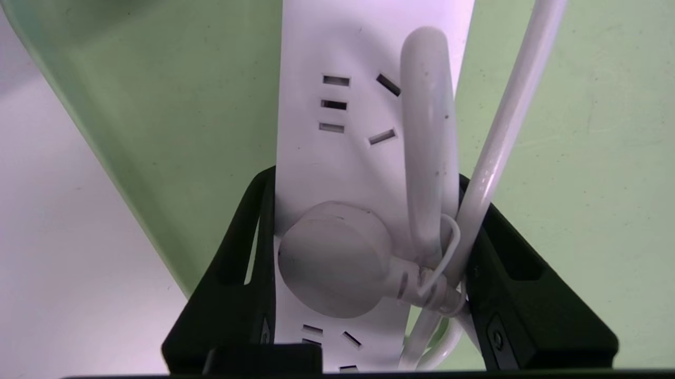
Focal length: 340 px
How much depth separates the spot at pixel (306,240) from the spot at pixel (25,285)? Something like 7.5 cm.
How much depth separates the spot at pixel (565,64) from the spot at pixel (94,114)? Something like 2.3 cm.
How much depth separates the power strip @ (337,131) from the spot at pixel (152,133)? Something like 3.4 cm.
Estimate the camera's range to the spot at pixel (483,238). Roughly 9.4 cm.
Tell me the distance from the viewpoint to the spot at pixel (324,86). 9.9 cm or so.
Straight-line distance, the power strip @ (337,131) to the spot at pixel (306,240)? Estimated: 3.4 cm.
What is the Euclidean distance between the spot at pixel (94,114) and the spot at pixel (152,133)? They're about 2.4 cm apart.
